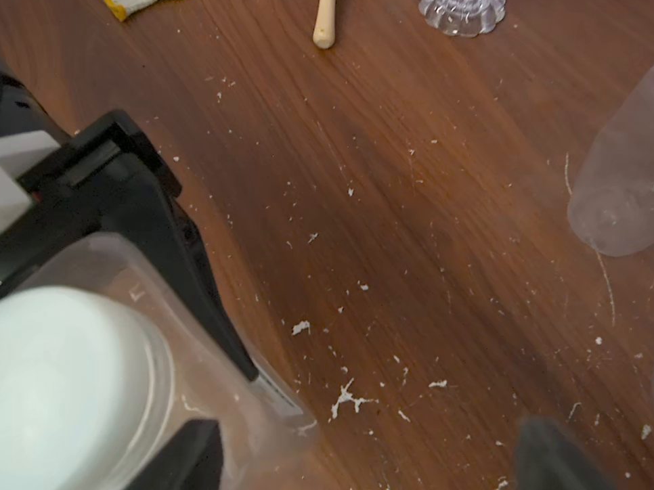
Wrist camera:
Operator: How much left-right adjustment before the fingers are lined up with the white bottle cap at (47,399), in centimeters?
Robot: 5.5 to the left
